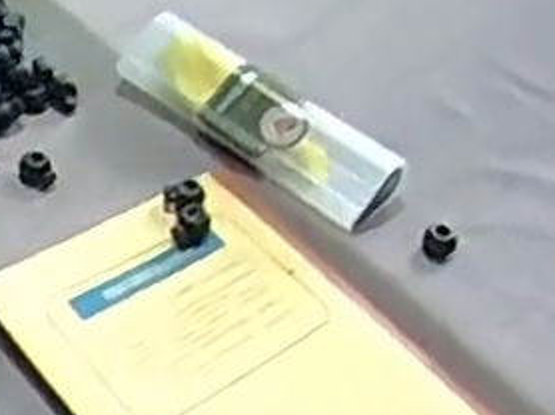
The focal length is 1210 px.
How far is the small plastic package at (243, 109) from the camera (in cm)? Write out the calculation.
Edges: (133, 38), (385, 205)
Real size ≈ 14.8 cm
Size in pixels = sqrt((385 - 133)^2 + (205 - 38)^2) = 302 px
Distance from the camera = focal length * real size / size in pixels = 1210 * 14.8 / 302 = 59.3 cm
